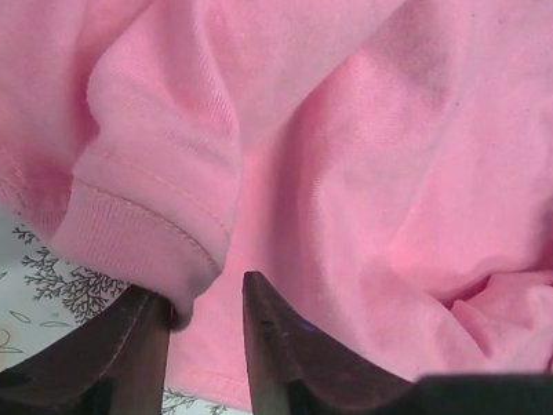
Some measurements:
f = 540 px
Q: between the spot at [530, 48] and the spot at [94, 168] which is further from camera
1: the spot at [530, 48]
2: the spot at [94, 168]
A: 1
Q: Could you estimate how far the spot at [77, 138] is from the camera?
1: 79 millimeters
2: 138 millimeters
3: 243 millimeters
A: 2
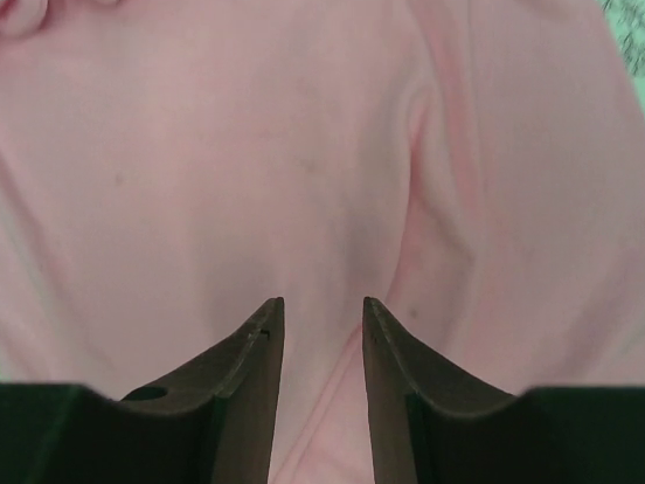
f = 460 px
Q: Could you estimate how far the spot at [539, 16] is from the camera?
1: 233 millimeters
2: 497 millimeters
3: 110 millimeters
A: 1
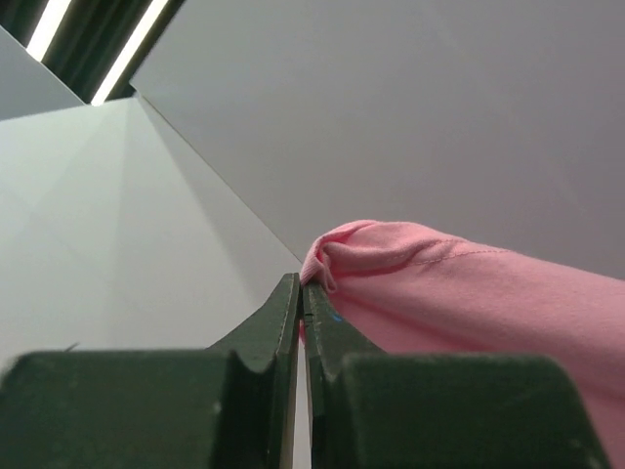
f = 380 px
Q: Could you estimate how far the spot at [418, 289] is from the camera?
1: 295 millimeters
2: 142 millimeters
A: 2
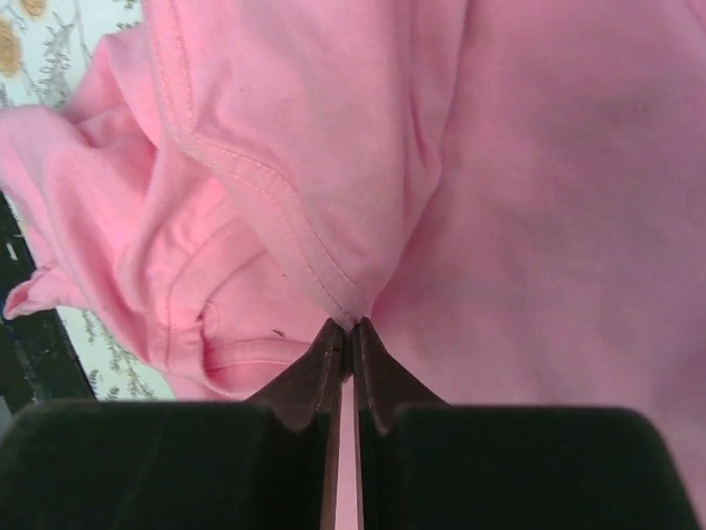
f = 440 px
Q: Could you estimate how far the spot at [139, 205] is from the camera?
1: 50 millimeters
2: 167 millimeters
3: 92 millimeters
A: 2
